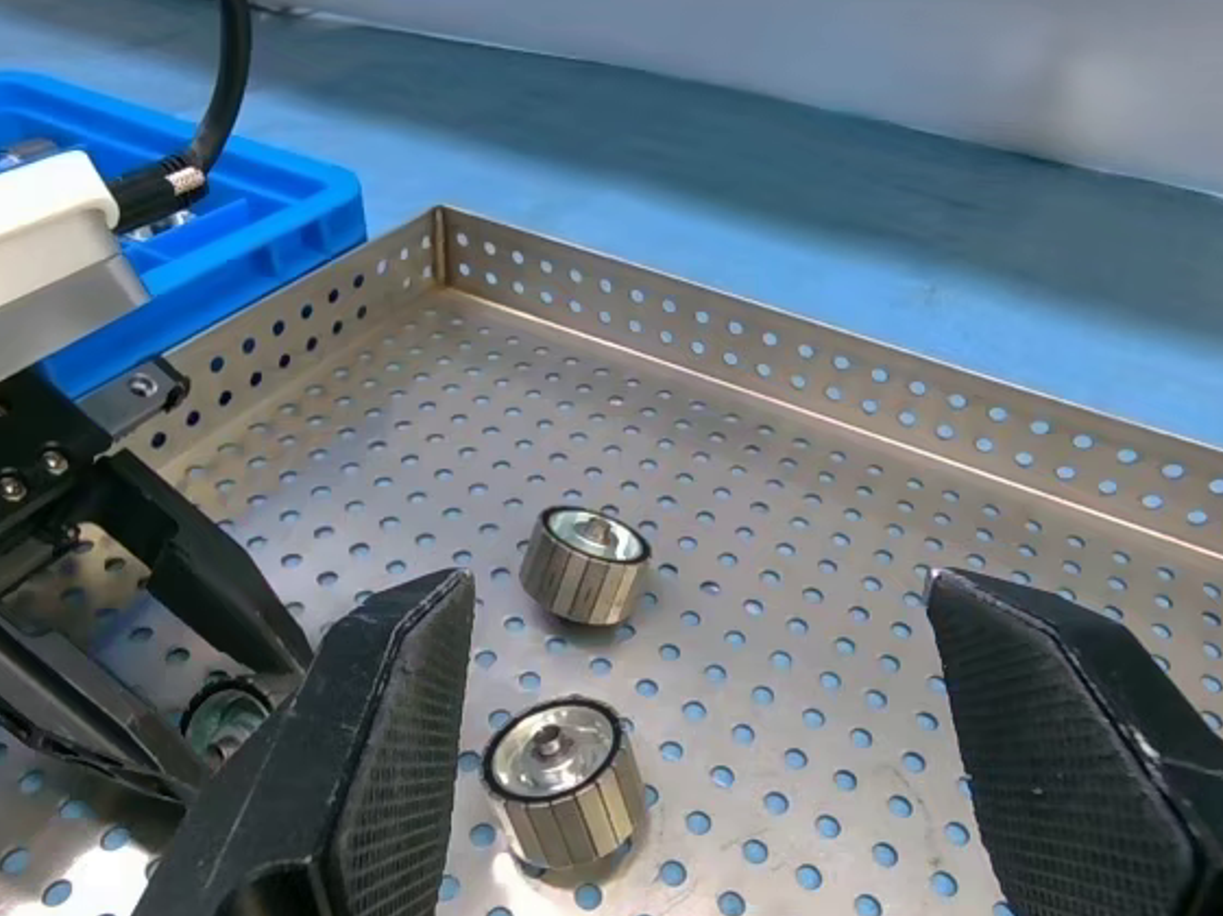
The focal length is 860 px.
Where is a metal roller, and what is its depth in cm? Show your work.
Pixel: (563, 781)
Edges: (534, 707), (599, 860)
Span in pixels = √((599 - 534)² + (860 - 707)²) = 166 px
Physical span ≈ 3.8 cm
Depth = focal length × physical span / span in pixels = 860 × 3.8 / 166 = 19.7 cm
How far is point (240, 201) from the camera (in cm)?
37.6
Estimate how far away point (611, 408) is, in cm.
34.6
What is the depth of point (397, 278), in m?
0.381
